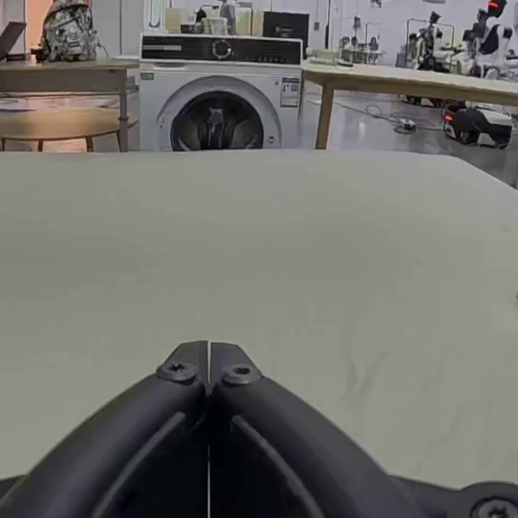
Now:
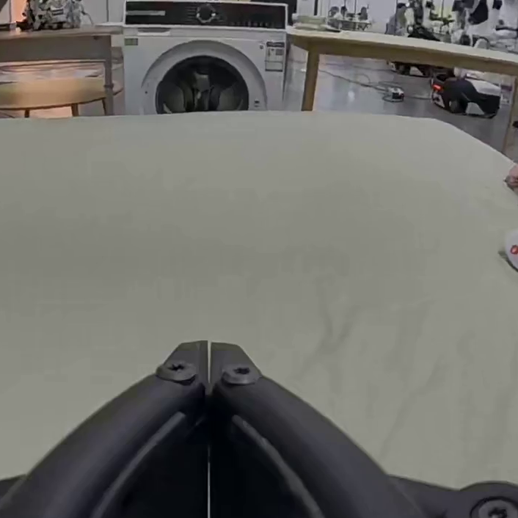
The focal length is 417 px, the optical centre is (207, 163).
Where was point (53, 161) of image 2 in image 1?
[72, 201]
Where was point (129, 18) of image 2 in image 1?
[145, 53]
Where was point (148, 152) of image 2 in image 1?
[167, 192]
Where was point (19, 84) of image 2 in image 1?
[33, 112]
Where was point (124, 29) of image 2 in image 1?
[140, 63]
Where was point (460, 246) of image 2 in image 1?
[478, 291]
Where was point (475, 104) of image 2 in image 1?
[487, 134]
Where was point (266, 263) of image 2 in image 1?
[289, 312]
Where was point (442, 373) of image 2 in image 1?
[462, 421]
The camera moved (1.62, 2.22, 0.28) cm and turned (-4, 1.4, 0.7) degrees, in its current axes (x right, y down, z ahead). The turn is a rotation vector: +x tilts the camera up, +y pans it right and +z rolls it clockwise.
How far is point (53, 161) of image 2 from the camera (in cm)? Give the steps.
Match in image 1: (72, 201)
Lens distortion: too large to triangulate
Depth by eye ≈ 69.4 cm
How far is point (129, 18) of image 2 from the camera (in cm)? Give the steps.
Match in image 1: (145, 53)
Lens distortion: too large to triangulate
Depth by eye ≈ 142.1 cm
